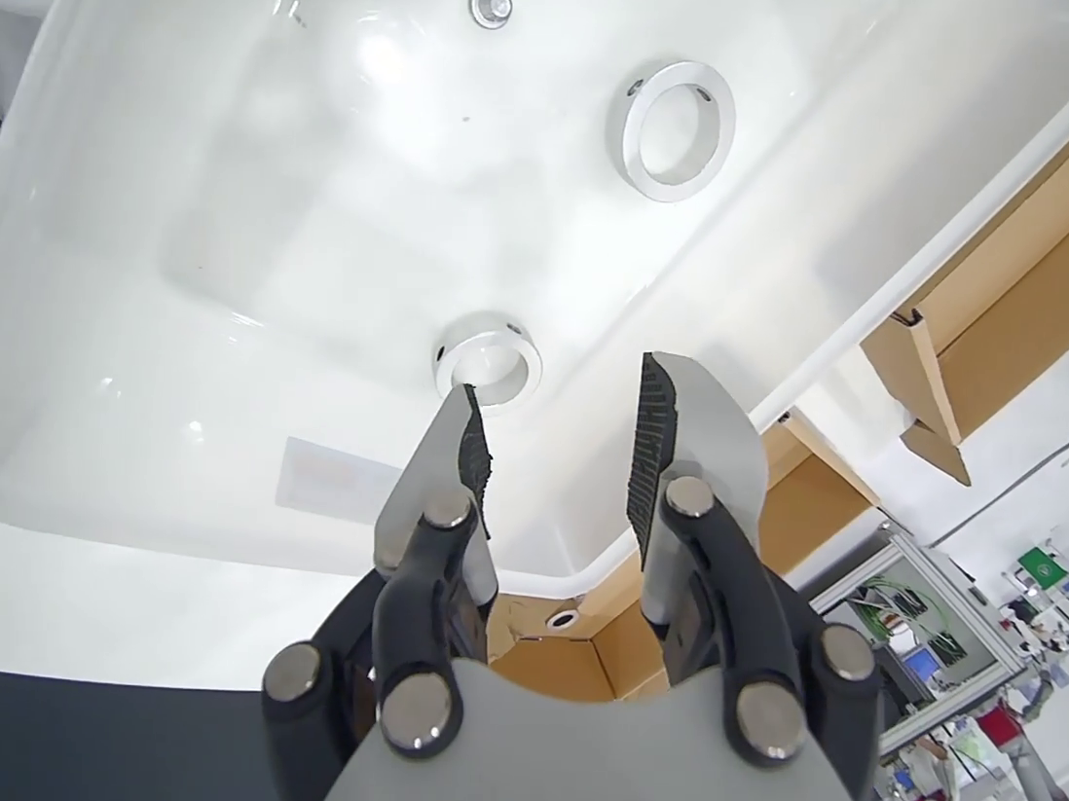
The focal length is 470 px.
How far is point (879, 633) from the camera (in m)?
2.71
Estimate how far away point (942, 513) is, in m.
3.04
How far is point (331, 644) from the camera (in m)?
0.07
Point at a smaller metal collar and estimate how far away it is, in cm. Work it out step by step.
Pixel: (492, 358)
Endpoints: (433, 359), (541, 359)
Size in pixels = 541 - 433 = 108 px
Physical size ≈ 4.8 cm
Distance = focal length · physical size / size in pixels = 470 · 4.8 / 108 = 20.9 cm
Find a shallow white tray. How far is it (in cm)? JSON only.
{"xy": [146, 405], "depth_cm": 18.6}
